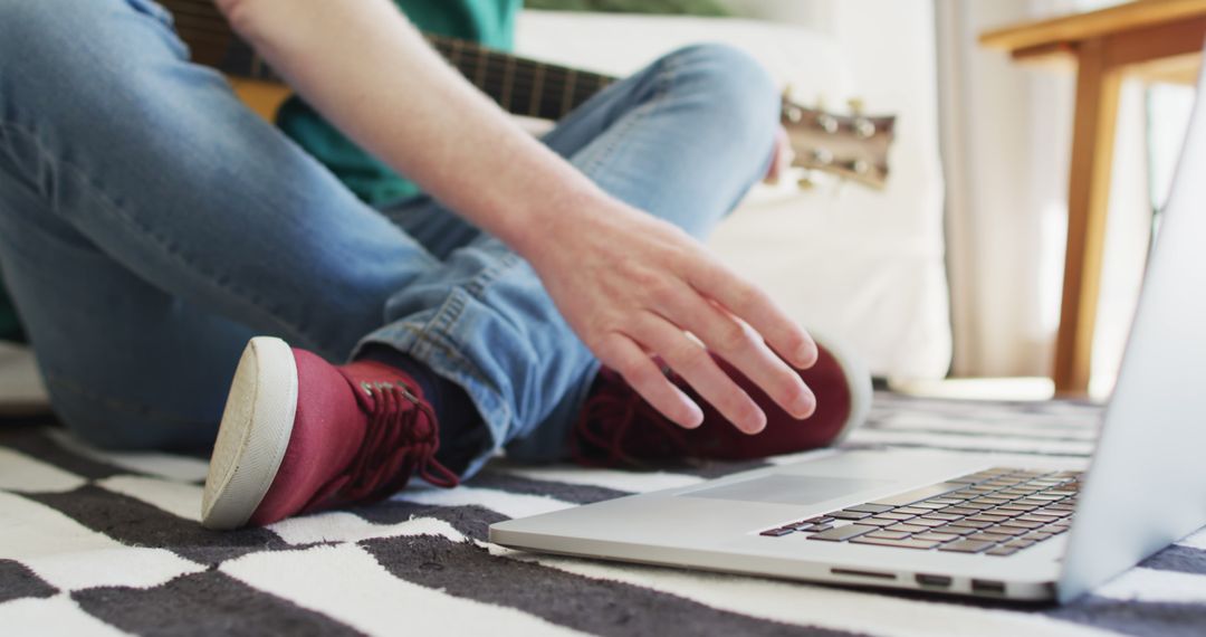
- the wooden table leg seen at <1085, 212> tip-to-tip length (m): 0.44
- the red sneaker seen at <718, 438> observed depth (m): 1.14
